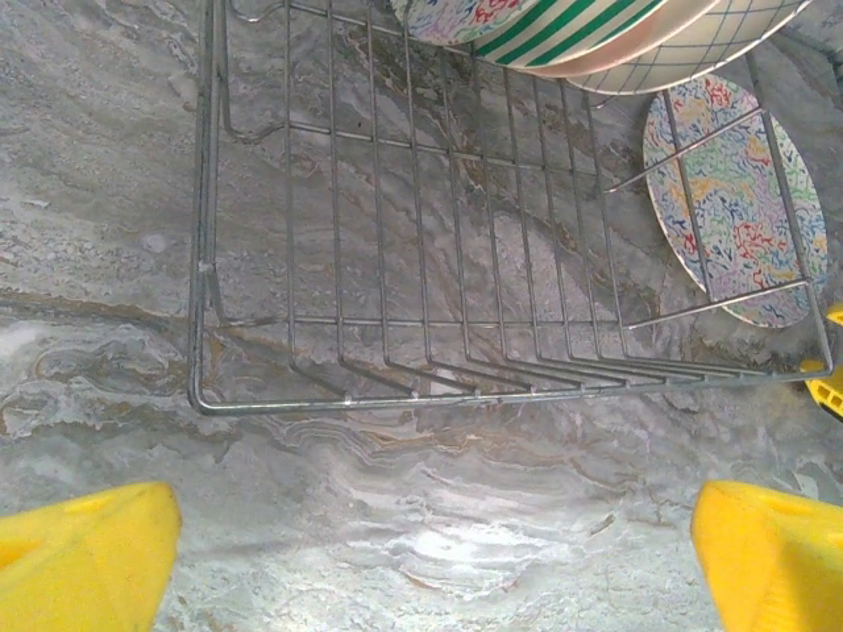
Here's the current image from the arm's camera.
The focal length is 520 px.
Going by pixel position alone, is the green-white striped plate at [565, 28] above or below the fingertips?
above
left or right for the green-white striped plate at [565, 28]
right
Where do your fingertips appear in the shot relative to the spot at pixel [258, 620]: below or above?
above
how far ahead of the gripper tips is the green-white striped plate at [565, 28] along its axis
11 inches
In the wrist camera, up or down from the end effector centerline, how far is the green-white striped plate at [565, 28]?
up: 4 inches
